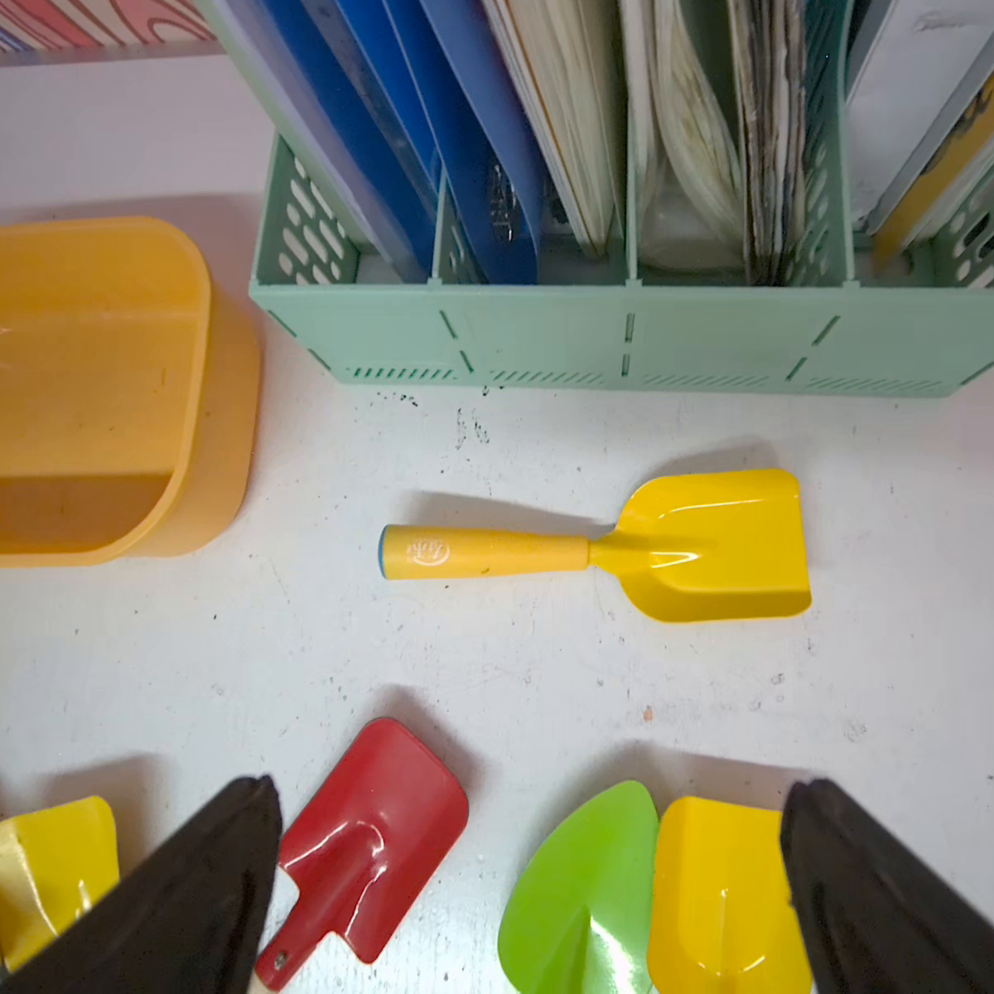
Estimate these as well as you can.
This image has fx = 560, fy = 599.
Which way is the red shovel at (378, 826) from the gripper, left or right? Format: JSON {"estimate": "left"}
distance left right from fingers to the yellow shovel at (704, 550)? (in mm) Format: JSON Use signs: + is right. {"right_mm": 79}
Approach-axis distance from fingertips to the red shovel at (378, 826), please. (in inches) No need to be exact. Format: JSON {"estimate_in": 4}
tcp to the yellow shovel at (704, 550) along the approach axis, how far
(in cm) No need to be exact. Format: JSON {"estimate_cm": 18}
